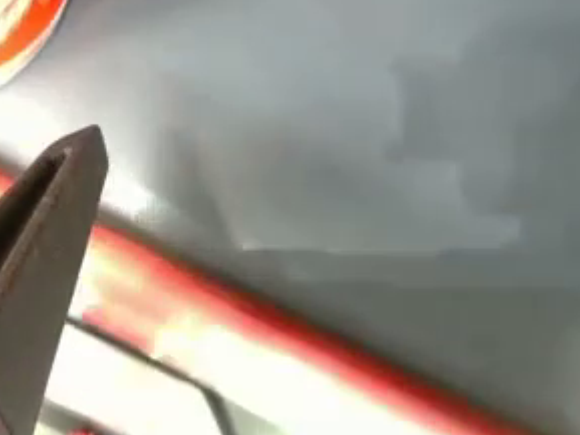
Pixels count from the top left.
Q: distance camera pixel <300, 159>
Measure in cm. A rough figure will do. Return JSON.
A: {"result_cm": 15}
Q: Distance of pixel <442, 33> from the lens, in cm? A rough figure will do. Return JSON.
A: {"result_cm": 16}
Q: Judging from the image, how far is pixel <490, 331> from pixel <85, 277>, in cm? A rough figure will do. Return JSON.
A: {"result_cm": 9}
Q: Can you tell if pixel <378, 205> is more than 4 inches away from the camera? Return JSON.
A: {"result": true}
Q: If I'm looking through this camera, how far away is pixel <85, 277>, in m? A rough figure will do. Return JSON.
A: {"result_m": 0.15}
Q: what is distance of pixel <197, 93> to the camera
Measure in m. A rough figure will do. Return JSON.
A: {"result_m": 0.15}
